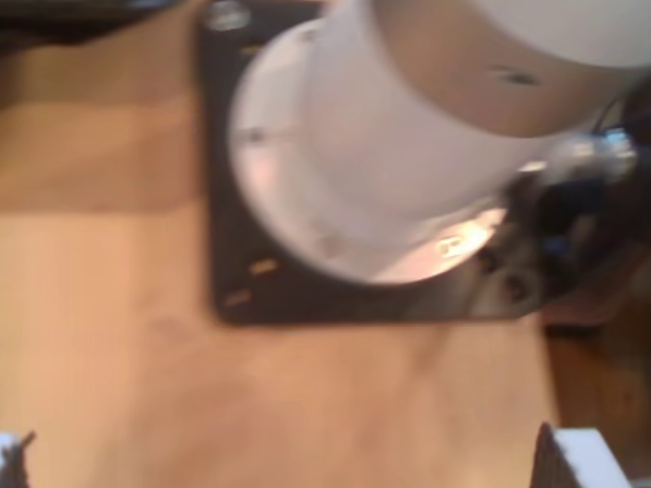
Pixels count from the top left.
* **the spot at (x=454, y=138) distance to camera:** 0.239 metres
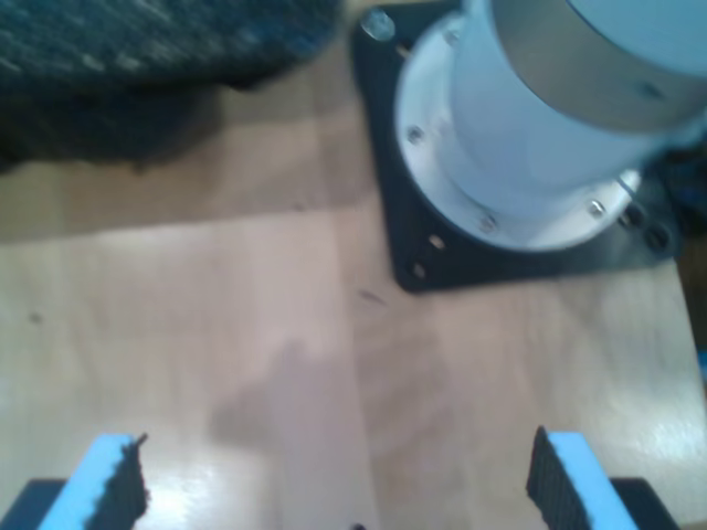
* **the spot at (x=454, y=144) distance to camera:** 0.295 metres
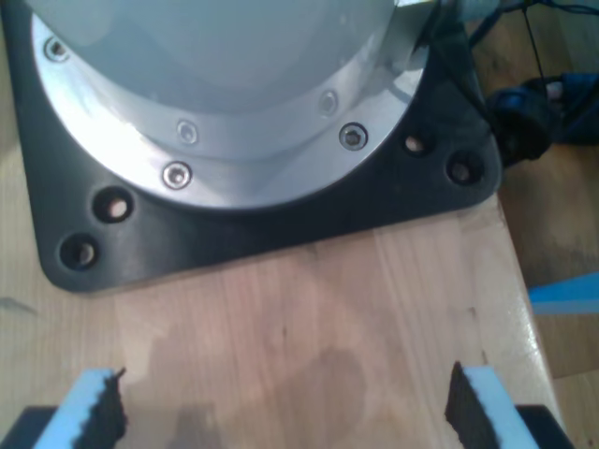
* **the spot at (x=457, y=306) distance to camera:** 0.180 metres
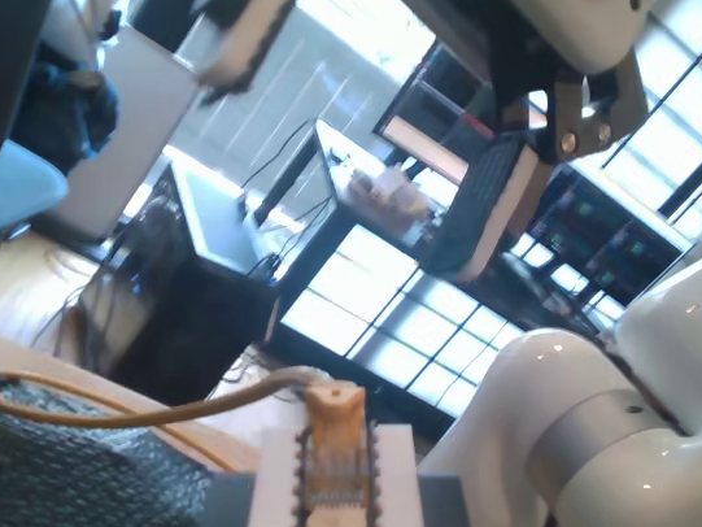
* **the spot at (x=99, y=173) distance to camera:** 2.114 metres
